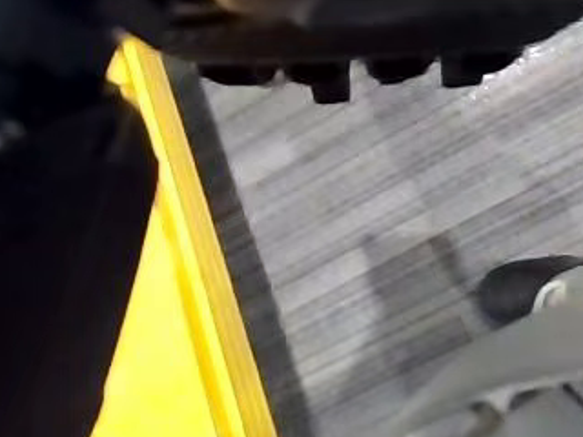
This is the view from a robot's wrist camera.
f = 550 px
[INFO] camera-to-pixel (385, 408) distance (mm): 627
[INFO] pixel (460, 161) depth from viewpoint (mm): 626
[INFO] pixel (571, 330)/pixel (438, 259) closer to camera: pixel (571, 330)
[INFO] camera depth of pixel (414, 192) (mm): 642
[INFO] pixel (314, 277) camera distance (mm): 674
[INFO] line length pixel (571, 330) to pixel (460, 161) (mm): 460
